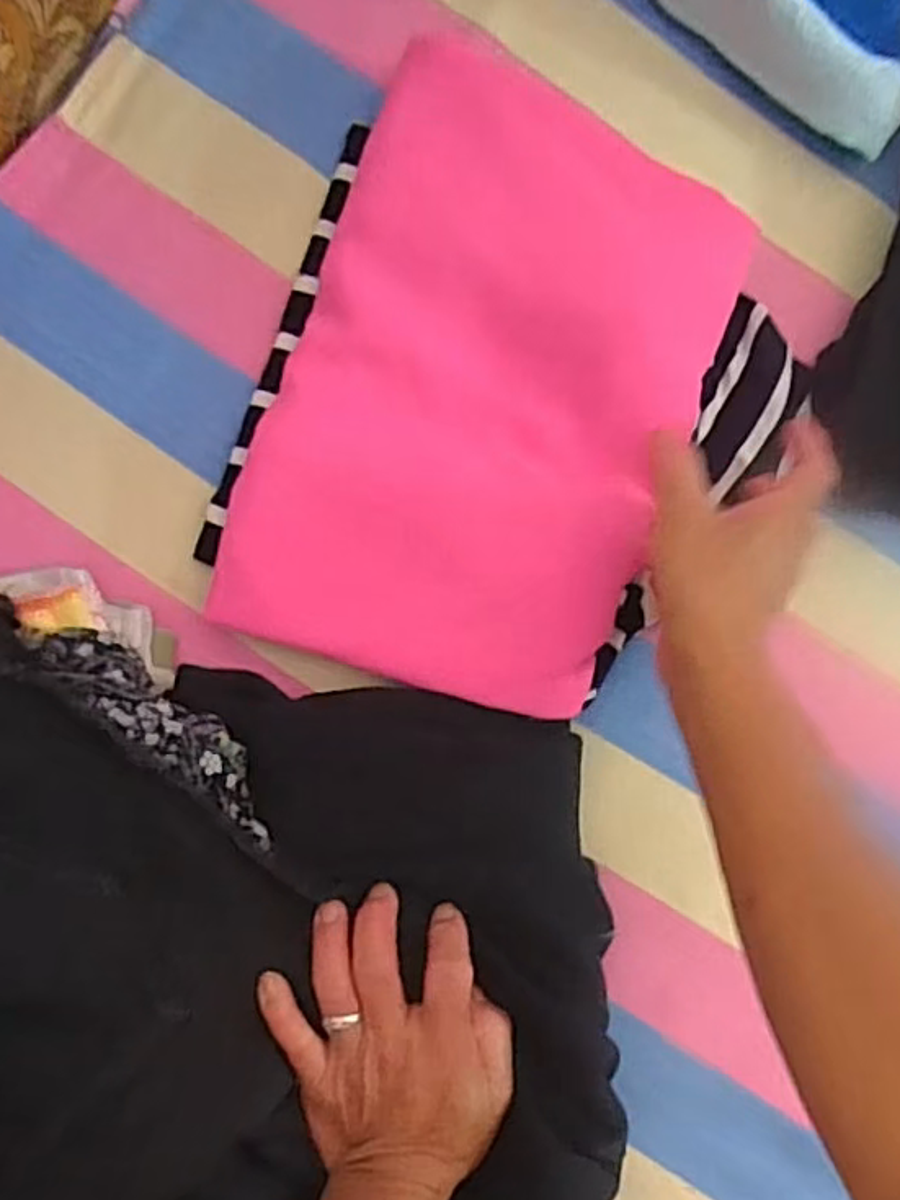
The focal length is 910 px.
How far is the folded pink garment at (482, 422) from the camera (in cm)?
43.6
